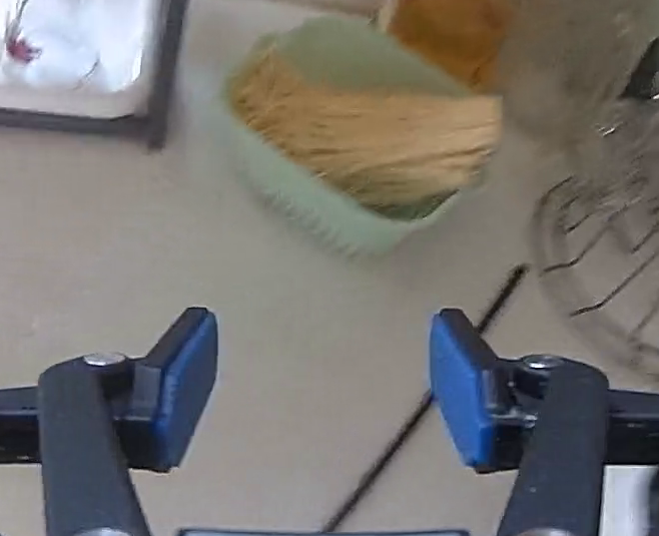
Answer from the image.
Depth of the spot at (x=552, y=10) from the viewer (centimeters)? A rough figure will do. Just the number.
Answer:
48
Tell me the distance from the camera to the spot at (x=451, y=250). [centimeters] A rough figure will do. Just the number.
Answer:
45
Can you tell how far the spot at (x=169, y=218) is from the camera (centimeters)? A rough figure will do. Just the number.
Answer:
40
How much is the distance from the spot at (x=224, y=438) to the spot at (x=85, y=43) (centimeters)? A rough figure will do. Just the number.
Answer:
25
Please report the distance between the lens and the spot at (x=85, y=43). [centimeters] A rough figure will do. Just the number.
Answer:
43
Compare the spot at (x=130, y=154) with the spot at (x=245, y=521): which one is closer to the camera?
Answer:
spot at (x=245, y=521)
